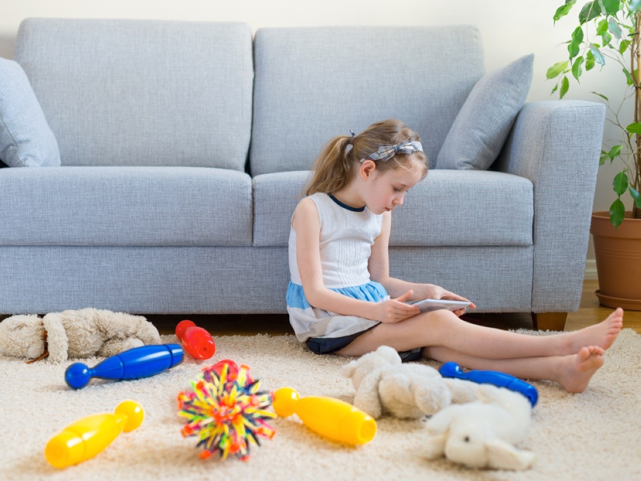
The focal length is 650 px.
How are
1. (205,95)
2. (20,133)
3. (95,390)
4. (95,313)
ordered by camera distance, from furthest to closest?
1. (205,95)
2. (20,133)
3. (95,313)
4. (95,390)

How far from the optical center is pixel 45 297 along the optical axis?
1.77m

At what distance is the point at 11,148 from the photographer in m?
1.99

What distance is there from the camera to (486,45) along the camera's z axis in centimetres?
271

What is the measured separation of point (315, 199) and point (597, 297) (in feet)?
4.36

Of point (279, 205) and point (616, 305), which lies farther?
point (616, 305)

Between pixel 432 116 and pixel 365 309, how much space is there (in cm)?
112

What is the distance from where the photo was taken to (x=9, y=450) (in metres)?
1.01

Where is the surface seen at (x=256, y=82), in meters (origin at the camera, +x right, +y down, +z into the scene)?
(-0.24, -0.59, 2.45)

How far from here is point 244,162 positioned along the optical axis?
2.38m

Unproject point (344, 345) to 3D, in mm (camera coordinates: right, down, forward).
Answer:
(57, 246, 1528)

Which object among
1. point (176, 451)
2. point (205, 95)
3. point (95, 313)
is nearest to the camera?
point (176, 451)

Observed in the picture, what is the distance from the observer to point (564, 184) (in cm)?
181

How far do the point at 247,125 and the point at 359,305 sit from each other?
44.2 inches

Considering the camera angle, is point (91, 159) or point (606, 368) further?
point (91, 159)

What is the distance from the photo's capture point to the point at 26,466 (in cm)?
95

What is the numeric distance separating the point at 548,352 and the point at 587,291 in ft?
4.38

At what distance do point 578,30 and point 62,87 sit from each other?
1822 mm

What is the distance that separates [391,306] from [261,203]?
54cm

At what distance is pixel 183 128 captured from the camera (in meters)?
2.32

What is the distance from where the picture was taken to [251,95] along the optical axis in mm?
2429

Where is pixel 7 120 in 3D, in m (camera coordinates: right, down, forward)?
(-0.96, -0.37, 1.98)

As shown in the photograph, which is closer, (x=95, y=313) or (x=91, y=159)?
(x=95, y=313)
